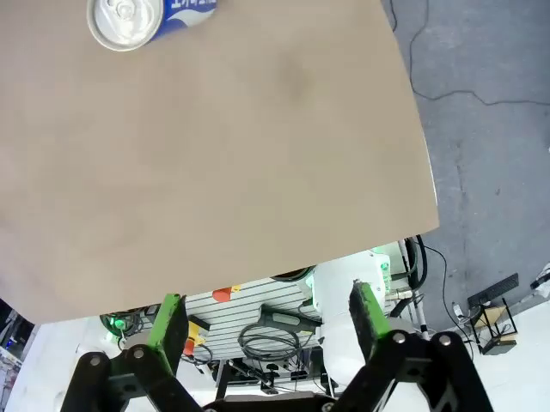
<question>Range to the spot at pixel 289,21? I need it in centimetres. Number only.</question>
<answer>26.7</answer>
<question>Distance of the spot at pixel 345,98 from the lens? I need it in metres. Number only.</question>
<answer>0.304</answer>
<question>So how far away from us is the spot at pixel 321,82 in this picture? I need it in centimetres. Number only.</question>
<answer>29.9</answer>
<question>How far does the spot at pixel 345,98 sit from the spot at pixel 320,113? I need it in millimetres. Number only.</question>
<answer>33</answer>
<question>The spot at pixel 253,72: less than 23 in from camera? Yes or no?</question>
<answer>Yes</answer>
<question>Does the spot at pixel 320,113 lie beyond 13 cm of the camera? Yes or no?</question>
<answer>Yes</answer>
